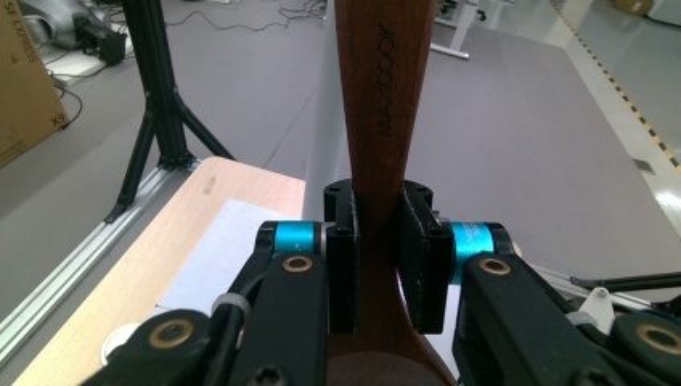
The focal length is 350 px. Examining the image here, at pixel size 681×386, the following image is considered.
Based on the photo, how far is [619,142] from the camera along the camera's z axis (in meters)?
2.148

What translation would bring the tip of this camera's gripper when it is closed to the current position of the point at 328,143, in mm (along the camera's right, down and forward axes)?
(-16, -33, 66)

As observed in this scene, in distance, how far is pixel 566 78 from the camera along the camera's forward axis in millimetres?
2739

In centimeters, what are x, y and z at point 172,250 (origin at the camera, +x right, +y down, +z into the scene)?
(-23.6, 8.0, 48.8)

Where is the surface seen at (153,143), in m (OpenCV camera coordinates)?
(-0.757, -0.199, 1.404)

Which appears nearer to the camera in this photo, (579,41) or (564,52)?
(564,52)

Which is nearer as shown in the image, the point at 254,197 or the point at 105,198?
the point at 254,197

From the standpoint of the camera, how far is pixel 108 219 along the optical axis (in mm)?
1151

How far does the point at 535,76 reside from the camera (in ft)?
8.735

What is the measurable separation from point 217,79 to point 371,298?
1.971 meters

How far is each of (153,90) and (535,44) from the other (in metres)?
3.345

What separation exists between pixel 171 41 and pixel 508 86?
7.310 ft

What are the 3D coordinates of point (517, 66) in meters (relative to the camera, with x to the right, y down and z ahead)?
(1.401, -0.998, 2.739)

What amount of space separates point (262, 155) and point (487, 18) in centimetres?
314.3

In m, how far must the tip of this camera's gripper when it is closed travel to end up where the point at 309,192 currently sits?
0.100

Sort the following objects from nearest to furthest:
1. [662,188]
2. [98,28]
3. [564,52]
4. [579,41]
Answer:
[98,28]
[662,188]
[564,52]
[579,41]

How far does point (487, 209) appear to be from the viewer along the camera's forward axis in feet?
4.959

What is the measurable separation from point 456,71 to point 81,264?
2399 millimetres

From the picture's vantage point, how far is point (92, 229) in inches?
44.73

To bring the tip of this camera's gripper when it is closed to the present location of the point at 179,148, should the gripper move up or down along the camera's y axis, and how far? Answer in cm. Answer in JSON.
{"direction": "up", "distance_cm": 17.6}

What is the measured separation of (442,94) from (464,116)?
250 millimetres

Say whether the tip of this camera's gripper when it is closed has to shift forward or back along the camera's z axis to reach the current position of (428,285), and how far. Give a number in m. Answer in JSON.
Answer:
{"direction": "back", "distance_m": 0.041}

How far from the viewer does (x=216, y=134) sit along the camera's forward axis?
1528mm

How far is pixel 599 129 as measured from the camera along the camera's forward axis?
222.7 centimetres

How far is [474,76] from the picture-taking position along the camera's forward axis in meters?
2.457

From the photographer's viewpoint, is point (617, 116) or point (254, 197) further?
point (617, 116)

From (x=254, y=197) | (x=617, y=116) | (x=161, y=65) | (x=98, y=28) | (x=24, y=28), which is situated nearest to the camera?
(x=254, y=197)
